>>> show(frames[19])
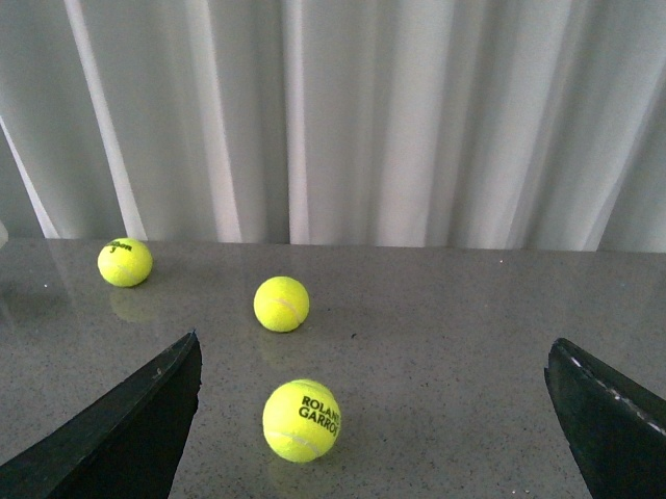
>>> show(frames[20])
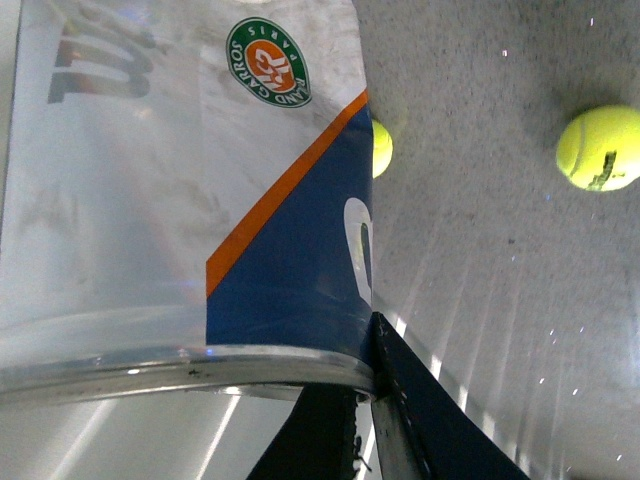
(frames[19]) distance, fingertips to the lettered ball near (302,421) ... 10.5 in
